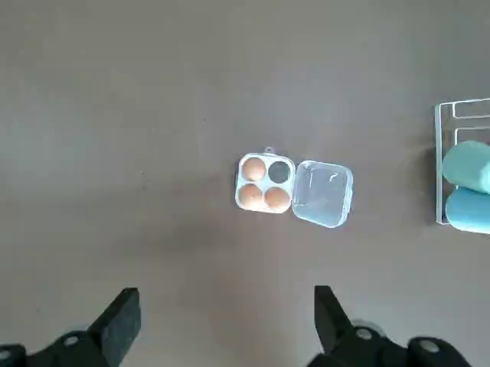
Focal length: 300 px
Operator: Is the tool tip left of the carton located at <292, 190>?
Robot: Yes.
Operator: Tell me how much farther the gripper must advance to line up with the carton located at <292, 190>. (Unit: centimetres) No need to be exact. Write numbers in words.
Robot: Thirty-eight centimetres.
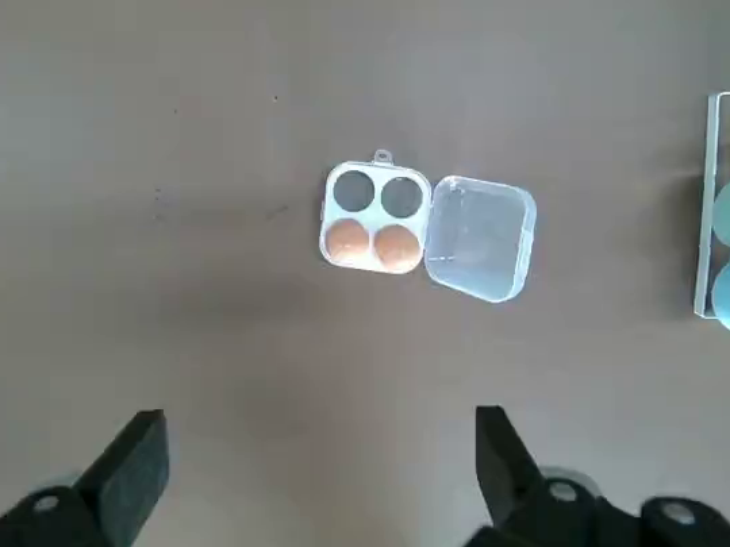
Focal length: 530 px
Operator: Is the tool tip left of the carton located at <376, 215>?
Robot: Yes.
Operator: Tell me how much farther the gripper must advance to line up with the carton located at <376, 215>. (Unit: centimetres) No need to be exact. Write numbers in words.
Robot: Thirty-six centimetres.
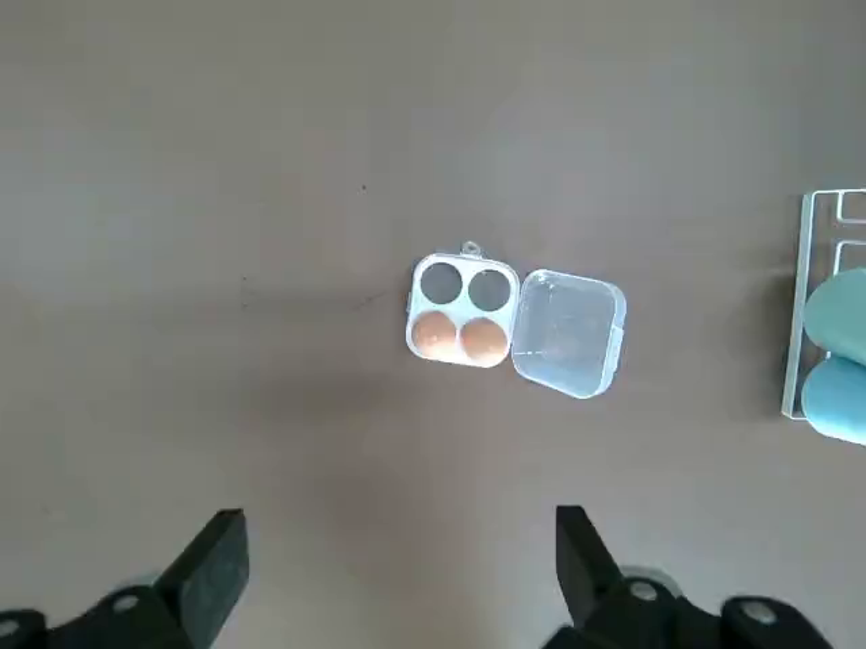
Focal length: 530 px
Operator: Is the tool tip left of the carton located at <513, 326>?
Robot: Yes.
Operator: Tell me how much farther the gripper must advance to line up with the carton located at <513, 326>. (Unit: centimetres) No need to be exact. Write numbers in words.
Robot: Thirty-five centimetres.
